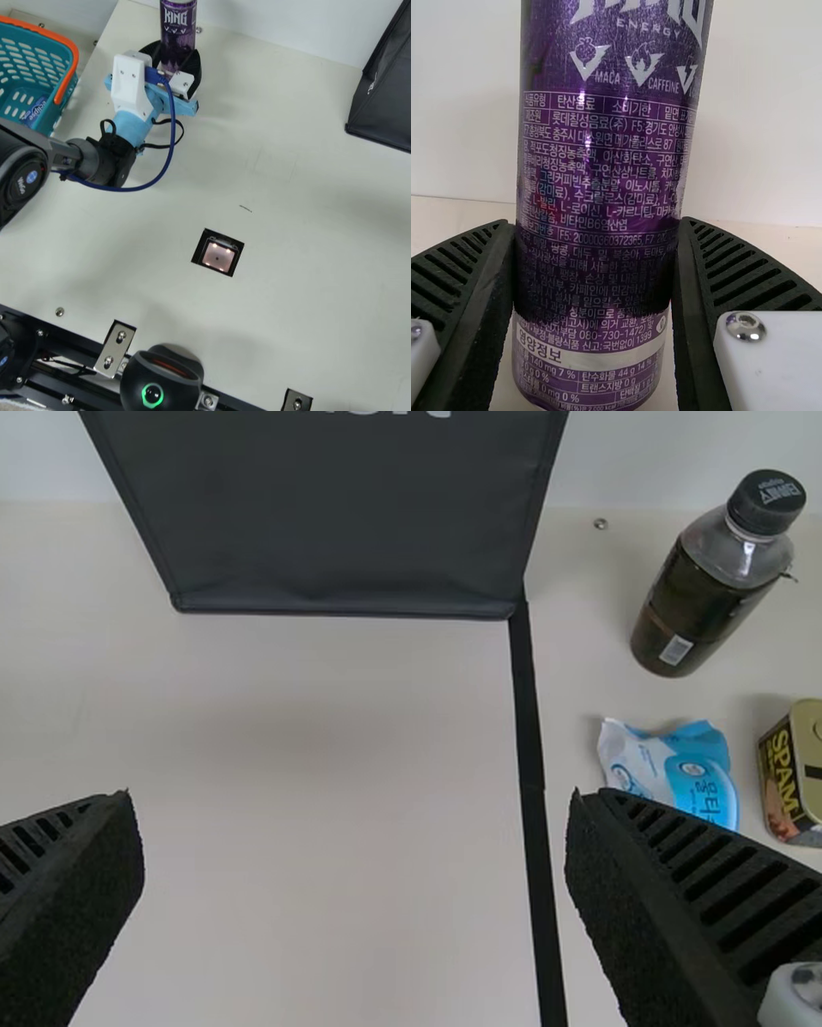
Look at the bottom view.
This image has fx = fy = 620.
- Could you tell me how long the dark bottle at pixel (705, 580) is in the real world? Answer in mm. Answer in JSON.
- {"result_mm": 167}
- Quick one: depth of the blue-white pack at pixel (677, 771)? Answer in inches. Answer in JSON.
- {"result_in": 16.2}
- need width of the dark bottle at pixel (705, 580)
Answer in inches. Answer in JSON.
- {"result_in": 2.8}
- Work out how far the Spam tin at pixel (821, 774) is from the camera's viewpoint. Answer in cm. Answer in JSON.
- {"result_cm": 42.8}
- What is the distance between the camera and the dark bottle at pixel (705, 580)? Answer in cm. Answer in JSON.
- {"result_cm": 41.6}
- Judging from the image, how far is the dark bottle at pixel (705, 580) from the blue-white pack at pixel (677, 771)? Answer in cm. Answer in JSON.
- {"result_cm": 13.0}
